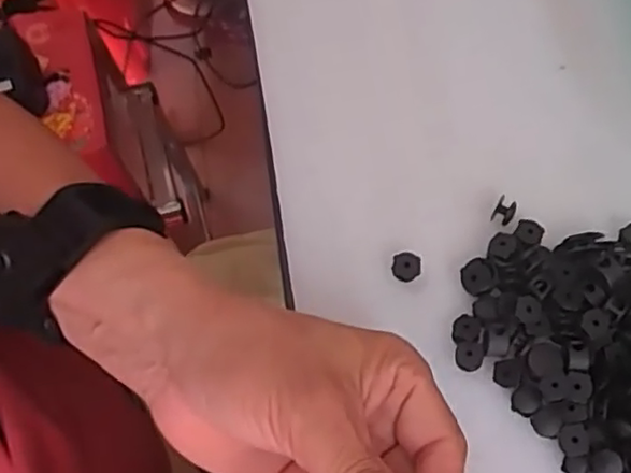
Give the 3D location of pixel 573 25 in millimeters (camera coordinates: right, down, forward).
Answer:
(152, -123, 389)

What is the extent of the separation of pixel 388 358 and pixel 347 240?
0.102 metres

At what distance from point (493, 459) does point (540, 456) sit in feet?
0.068

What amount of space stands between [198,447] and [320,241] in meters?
0.121

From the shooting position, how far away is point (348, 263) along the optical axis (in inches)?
13.35

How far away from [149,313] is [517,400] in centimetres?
16.2

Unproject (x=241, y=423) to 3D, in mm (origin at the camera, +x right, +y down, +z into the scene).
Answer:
(-24, 64, 236)

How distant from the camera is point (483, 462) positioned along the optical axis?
0.966 ft

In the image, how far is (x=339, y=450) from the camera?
220mm

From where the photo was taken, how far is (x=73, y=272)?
0.283m

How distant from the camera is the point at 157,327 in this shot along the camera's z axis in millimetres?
262

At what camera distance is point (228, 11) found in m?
1.314

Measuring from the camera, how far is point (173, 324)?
0.258m

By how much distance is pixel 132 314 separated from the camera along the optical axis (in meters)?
0.270

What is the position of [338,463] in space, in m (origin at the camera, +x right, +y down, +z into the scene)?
(0.008, 0.074, 0.219)

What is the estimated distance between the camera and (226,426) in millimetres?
243
